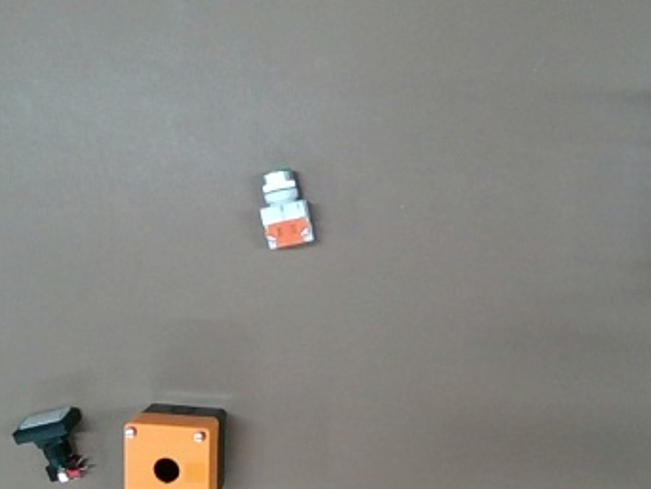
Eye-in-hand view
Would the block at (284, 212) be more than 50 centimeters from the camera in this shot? Yes.
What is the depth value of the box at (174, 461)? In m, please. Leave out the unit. 0.609
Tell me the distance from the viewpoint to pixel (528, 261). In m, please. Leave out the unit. 0.631
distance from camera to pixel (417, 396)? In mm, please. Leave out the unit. 645
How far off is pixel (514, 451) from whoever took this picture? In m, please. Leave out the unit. 0.639
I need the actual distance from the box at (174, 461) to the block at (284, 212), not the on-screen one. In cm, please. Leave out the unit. 22.8
